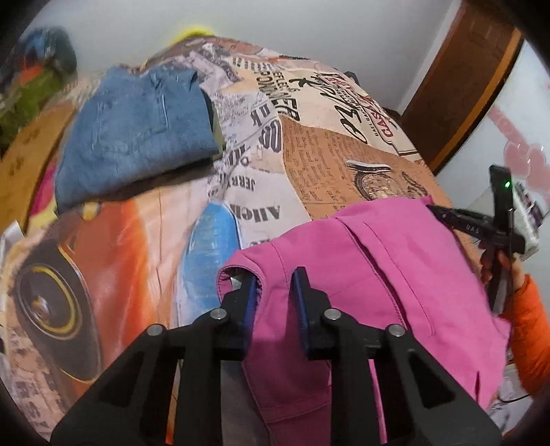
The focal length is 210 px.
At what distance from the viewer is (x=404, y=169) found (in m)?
0.361

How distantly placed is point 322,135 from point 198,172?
7.38 inches

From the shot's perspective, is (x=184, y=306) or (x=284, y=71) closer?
(x=184, y=306)

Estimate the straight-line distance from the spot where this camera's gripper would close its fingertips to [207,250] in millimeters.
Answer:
52

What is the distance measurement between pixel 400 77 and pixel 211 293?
2.418 m

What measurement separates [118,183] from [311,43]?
165.1 cm

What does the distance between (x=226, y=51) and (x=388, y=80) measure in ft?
6.205

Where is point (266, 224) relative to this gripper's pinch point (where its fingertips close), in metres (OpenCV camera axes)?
(-0.007, -0.032, 0.037)

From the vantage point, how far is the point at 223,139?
0.294m

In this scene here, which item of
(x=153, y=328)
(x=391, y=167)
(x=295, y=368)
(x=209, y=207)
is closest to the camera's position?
(x=153, y=328)

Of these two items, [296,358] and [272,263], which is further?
[272,263]

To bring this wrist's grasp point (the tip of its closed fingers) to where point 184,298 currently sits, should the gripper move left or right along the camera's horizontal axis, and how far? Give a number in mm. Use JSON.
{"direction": "left", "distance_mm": 61}

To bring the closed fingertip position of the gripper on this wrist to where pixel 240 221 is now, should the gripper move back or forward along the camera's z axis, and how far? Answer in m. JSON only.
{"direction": "forward", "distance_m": 0.034}

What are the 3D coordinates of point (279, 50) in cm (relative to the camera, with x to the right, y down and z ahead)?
(2.6, -123.1, 114.9)

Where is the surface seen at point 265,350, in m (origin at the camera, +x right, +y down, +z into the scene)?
(-0.005, 0.067, 0.095)

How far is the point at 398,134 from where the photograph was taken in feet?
1.371

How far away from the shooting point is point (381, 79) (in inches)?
59.49

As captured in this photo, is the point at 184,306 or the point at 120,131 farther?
the point at 120,131

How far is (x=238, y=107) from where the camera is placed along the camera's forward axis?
35.3 centimetres

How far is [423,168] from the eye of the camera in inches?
15.98

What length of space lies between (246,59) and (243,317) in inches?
24.65

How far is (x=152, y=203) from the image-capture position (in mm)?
200

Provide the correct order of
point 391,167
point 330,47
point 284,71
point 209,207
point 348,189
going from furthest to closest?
1. point 330,47
2. point 284,71
3. point 391,167
4. point 348,189
5. point 209,207

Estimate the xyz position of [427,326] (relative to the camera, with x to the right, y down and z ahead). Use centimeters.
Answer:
(10.6, 7.4, 10.6)

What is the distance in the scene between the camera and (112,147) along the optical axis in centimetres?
17.9

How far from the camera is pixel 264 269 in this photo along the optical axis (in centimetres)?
11.4

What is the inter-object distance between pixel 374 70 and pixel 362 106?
1680 mm
